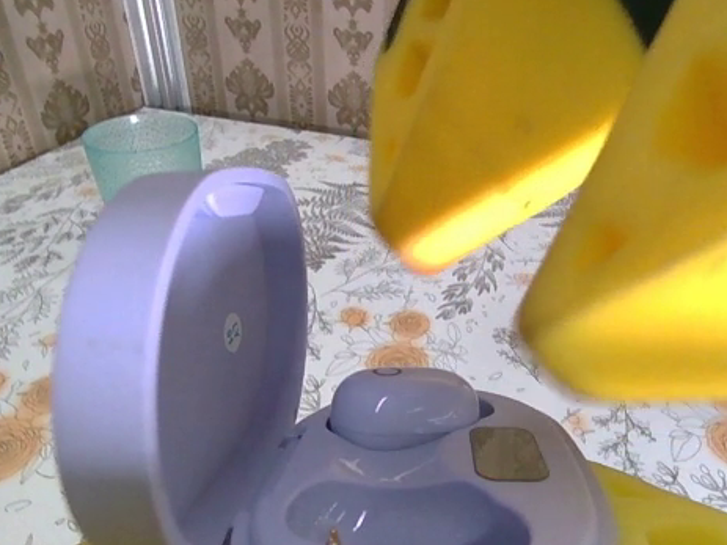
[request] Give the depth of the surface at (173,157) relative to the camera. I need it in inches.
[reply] 17
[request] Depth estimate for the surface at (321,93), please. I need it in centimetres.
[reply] 76
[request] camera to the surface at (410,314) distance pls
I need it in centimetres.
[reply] 42
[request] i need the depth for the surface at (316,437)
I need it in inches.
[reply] 3
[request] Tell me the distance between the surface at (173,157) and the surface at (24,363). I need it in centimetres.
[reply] 16
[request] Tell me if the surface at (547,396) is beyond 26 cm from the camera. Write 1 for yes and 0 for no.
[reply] 1
